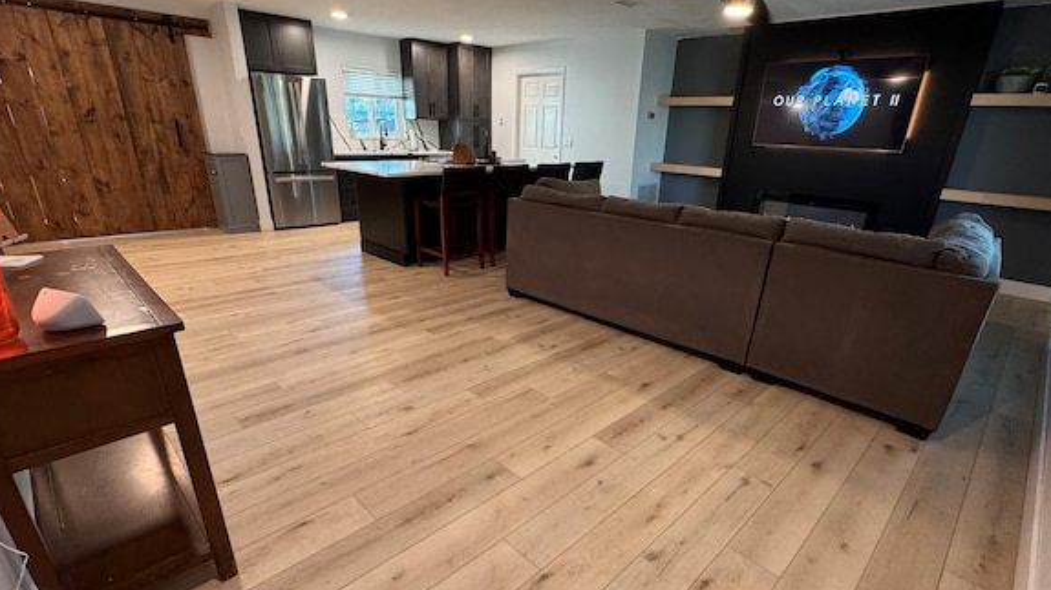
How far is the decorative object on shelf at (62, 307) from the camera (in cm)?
103.6
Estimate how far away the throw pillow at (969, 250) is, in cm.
214.1
